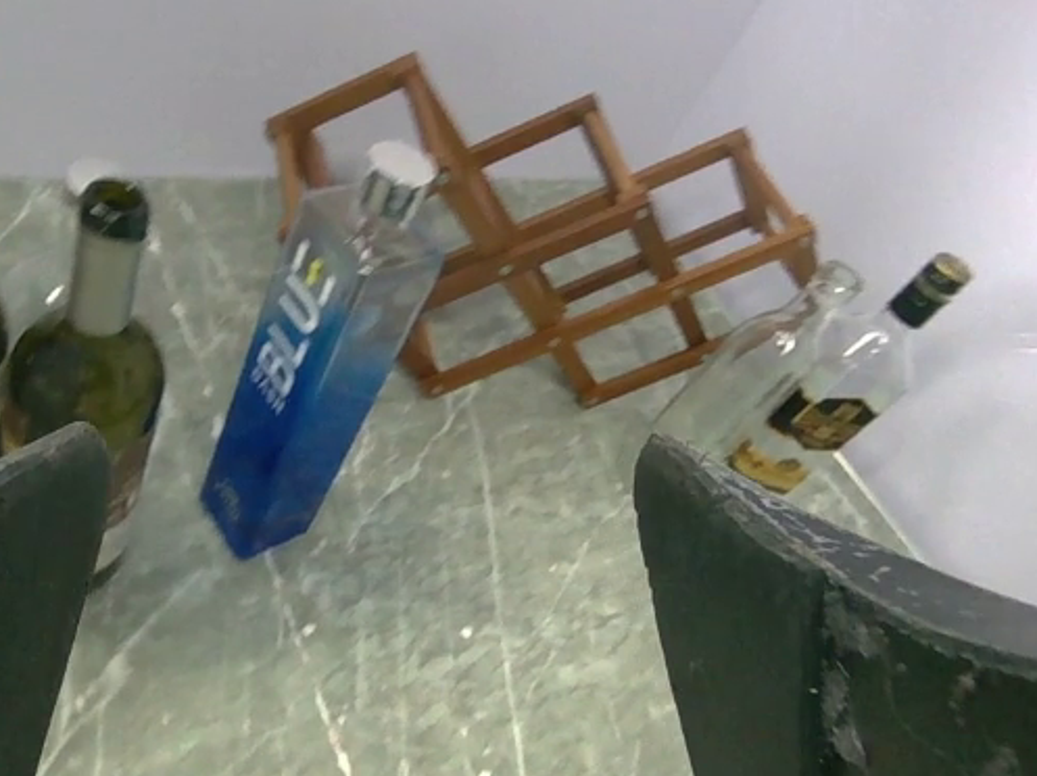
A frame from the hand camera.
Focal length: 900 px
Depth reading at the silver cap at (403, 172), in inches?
16.3 inches
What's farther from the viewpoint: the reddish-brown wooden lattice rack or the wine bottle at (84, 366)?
The reddish-brown wooden lattice rack
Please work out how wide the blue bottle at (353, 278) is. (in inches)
3.0 inches
